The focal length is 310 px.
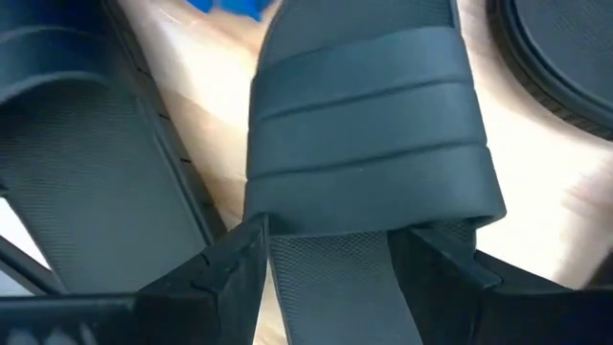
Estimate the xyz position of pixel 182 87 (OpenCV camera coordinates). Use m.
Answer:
(-0.071, -0.048, 0.180)

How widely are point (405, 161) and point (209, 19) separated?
0.139 m

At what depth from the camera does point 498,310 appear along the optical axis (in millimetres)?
56

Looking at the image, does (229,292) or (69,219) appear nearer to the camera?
(229,292)

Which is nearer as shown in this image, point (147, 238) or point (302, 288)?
point (302, 288)

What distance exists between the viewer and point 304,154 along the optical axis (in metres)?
0.113

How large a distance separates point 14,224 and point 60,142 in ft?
0.367

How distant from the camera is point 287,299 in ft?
0.417

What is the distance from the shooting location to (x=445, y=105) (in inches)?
3.94

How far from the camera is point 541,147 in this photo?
0.465ft

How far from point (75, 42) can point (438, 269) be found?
161 mm

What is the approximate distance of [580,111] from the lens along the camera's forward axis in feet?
0.406

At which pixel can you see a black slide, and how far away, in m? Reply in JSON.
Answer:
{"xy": [369, 134], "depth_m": 0.106}

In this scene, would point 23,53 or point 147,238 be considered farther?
point 147,238

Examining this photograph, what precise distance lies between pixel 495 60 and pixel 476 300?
124mm

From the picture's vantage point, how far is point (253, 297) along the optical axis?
8.2 cm

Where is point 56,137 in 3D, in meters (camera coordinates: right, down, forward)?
(-0.120, -0.016, 0.149)

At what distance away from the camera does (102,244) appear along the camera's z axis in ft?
0.512
